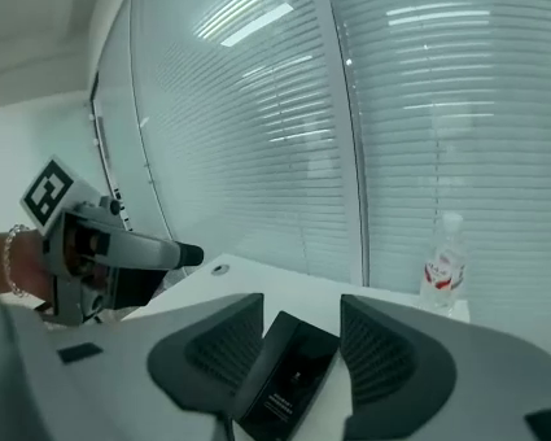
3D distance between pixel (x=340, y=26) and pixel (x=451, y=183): 39.4cm.
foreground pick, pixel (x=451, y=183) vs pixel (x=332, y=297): Pixel (x=451, y=183).
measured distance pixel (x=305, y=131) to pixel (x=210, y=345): 45.5cm.
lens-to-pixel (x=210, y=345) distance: 7.7cm.
